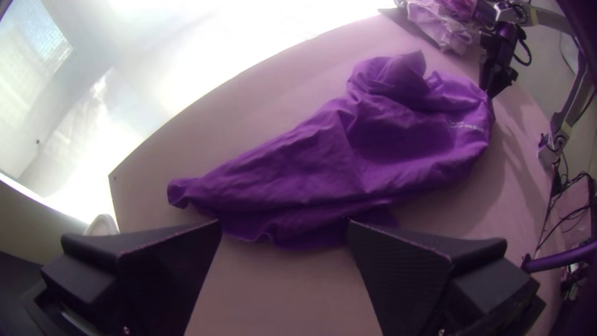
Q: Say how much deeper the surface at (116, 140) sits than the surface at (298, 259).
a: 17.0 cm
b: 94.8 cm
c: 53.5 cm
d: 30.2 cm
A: a
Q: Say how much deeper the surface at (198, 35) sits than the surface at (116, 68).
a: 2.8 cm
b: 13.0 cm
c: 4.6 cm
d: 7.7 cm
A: d
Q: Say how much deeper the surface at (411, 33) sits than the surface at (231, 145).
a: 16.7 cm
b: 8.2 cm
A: b
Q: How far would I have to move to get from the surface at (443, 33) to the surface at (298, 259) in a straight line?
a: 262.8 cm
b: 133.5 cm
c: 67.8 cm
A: c
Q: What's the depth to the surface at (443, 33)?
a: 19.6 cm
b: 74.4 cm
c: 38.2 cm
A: c
